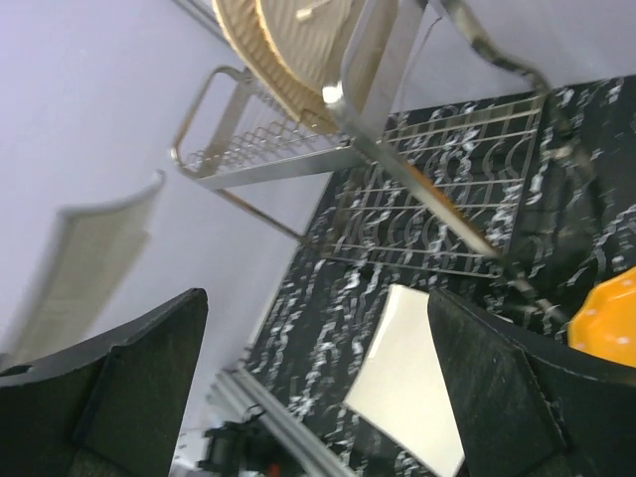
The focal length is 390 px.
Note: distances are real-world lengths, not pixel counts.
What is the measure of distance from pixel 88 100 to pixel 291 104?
61.6cm

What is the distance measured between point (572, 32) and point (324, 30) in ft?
1.425

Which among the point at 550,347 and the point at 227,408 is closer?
the point at 550,347

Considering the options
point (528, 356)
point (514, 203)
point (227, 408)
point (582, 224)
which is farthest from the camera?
point (227, 408)

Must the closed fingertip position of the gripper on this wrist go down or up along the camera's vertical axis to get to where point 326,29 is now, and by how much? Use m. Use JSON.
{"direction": "up", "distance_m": 0.184}

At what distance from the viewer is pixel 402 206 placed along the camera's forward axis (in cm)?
77.7

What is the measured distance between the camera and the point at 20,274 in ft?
2.415

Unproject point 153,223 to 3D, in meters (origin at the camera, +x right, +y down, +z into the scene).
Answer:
(-0.372, -0.043, 0.857)

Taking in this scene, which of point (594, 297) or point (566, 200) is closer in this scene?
point (594, 297)

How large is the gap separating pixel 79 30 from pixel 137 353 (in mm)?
872

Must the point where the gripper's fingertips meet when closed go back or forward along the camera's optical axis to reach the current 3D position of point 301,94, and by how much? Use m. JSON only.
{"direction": "forward", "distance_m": 0.193}

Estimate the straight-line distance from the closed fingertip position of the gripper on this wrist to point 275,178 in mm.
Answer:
327

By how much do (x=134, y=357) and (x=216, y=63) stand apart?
3.023 feet

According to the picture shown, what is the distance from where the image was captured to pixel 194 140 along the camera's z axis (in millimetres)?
878

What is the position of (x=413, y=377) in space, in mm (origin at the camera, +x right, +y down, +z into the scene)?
(129, 189, 546)

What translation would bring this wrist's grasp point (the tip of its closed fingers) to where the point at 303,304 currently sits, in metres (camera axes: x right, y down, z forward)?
(-0.039, 0.119, 0.724)

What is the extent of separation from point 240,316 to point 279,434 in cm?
34.0

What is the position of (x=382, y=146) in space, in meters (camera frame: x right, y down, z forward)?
(0.049, -0.078, 0.317)

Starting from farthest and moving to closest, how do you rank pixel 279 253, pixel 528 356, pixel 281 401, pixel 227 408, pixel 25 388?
pixel 279 253 → pixel 227 408 → pixel 281 401 → pixel 528 356 → pixel 25 388

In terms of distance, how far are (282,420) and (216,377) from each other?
308mm

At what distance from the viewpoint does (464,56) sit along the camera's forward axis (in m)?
0.659

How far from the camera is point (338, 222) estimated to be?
90.6 cm

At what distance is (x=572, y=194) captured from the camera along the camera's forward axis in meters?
0.544

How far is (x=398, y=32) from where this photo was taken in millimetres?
338

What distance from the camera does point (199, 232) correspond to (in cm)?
91.8

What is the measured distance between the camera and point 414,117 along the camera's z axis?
862 millimetres

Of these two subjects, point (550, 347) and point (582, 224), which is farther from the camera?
point (582, 224)
